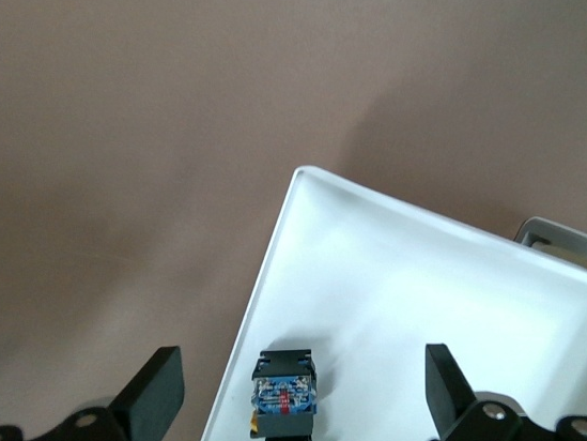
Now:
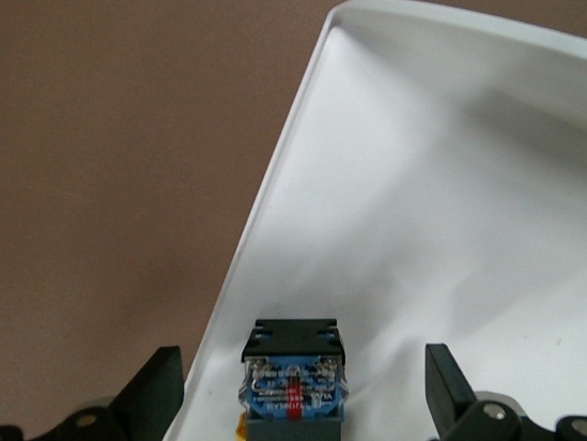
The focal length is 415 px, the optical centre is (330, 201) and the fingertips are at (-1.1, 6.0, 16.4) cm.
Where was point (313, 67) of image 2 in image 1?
[288, 199]
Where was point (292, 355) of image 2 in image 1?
[282, 376]
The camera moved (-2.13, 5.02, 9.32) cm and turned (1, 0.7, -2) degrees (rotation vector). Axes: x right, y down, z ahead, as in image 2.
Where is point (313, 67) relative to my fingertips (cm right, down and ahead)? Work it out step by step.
In image 1: (288, 199)
Lens distortion: small
With the camera's turn undone = (288, 199) rotated by (-1, -0.7, 2) degrees = (283, 205)
Disparity in y = 205 - 67 = 138 px
Pixels from centre = 205 - 201 = 4 px
Depth = (focal length * move down - pixels from centre * move ahead) / disparity = (415 * 5.02 - 4 * 9.32) / 138 = (2083.3 - 37.28) / 138 = 2046.02 / 138 = 14.8 cm
Right of the camera = (x - centre x) * depth / focal length = (313 - 330) * 14.8 / 415 = -0.6 cm
Down from the camera = (y - centre y) * depth / focal length = (67 - 201) * 14.8 / 415 = -4.8 cm
From the fingertips = (right, down, depth) - fingertips = (-0.6, -4.8, 14.8) - (-1.1, 6.0, 16.4) = (0.5, -10.8, -1.6) cm
Is that point where the fingertips would close? no
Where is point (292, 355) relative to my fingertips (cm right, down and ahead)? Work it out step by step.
In image 1: (282, 376)
Lens distortion: small
With the camera's turn undone = (282, 376) rotated by (-1, -0.7, 2) degrees = (270, 383)
Disparity in y = 383 - 355 = 28 px
Pixels from centre = 383 - 201 = 182 px
Depth = (focal length * move down - pixels from centre * move ahead) / disparity = (415 * 5.02 - 182 * 9.32) / 28 = (2083.3 - 1696.24) / 28 = 387.06 / 28 = 13.8 cm
Right of the camera = (x - centre x) * depth / focal length = (292 - 330) * 13.8 / 415 = -1.3 cm
Down from the camera = (y - centre y) * depth / focal length = (355 - 201) * 13.8 / 415 = 5.1 cm
From the fingertips = (right, down, depth) - fingertips = (-1.3, 5.1, 13.8) - (-1.1, 6.0, 16.4) = (-0.2, -0.9, -2.6) cm
Is that point where the fingertips would close? maybe
